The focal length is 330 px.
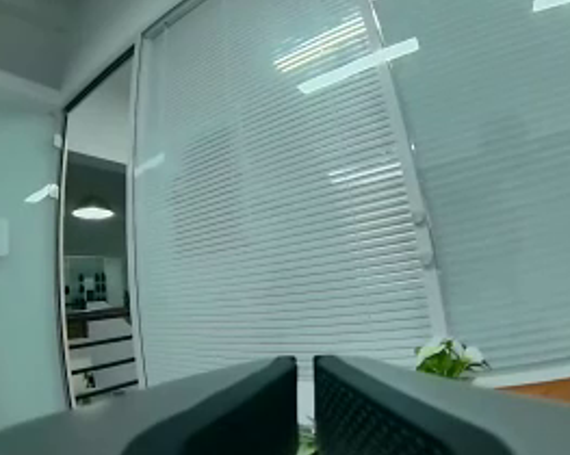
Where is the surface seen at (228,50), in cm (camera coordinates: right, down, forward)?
(-21.1, -64.5, 108.3)

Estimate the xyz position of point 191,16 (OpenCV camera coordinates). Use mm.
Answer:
(-417, -918, 1225)

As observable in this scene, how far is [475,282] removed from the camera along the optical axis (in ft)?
2.157

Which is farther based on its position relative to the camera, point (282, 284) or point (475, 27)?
point (282, 284)

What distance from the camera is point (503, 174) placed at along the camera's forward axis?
2.050ft

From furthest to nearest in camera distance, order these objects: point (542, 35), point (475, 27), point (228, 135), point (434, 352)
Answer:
point (228, 135)
point (475, 27)
point (542, 35)
point (434, 352)

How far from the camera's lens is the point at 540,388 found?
0.360 meters

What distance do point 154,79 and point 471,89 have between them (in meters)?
1.266

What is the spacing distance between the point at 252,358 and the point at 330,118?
0.737 metres

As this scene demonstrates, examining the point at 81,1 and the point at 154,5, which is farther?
the point at 81,1

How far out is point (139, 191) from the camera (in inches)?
51.11

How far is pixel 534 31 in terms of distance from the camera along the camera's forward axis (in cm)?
56.4

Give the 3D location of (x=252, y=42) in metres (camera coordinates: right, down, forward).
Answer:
(-0.116, -0.644, 1.024)

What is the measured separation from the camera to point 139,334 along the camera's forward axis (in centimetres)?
125.9

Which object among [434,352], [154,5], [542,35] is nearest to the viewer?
[434,352]

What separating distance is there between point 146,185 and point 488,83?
4.062 feet

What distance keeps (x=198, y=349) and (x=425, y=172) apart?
2.976 feet

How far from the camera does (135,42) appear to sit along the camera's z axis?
1394mm

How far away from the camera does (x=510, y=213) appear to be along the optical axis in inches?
24.38

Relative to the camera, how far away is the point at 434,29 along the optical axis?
69.2cm

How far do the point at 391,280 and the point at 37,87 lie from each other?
2337 mm

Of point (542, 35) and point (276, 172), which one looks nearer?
point (542, 35)

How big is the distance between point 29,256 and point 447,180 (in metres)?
2.129
